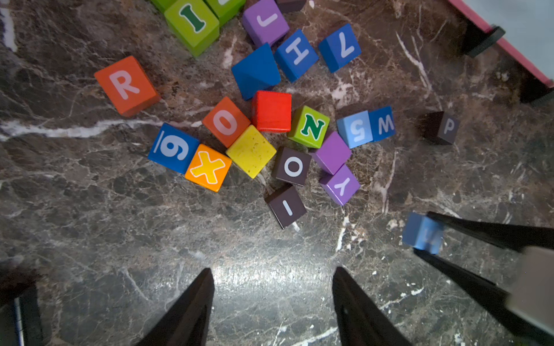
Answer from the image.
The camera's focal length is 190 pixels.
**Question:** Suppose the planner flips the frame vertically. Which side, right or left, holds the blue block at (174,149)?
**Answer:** left

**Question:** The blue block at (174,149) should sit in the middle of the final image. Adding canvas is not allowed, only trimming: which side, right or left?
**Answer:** right

